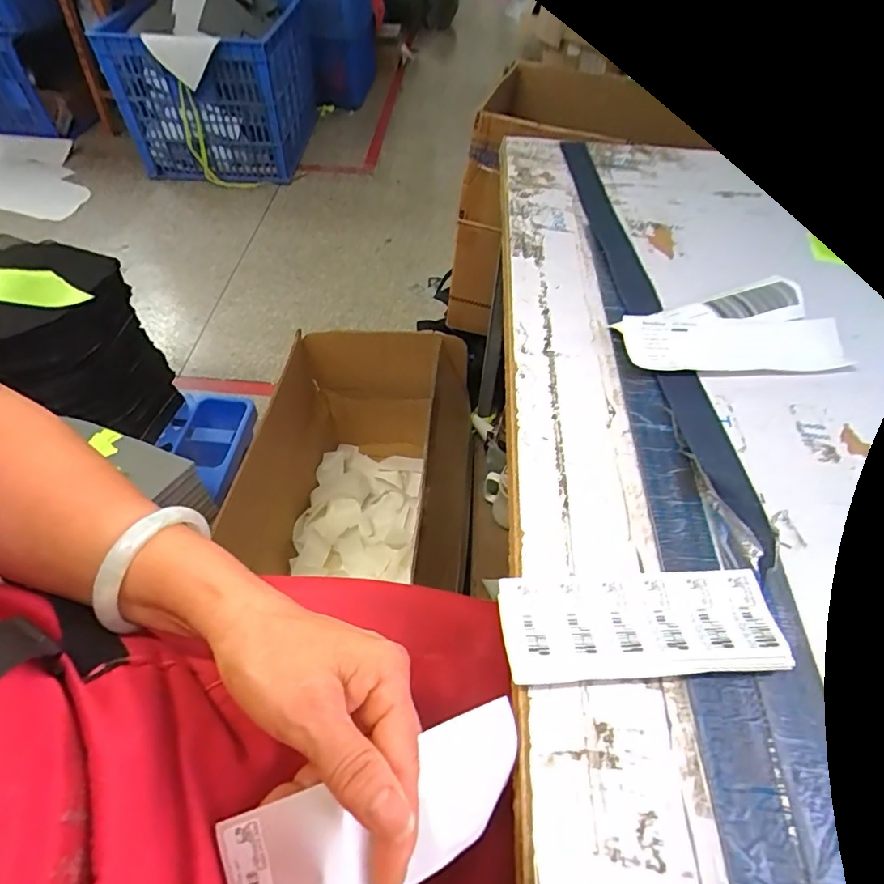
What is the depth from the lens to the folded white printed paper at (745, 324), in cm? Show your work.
Edges: (610, 326), (836, 324)
Actual size parallel to the image plane ~ 20.7 cm
Size in the image = sqrt((836 - 610)**2 + (326 - 324)**2) = 226 px
Focal length ~ 510 px
Distance from the camera = focal length * actual size / size in the image = 510 * 20.7 / 226 = 46.7 cm
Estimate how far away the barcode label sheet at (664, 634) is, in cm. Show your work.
Edges: (502, 634), (777, 625)
Actual size parallel to the image plane ~ 15.7 cm
Size in the image = sqrt((777 - 502)**2 + (634 - 625)**2) = 275 px
Distance from the camera = focal length * actual size / size in the image = 510 * 15.7 / 275 = 29.1 cm
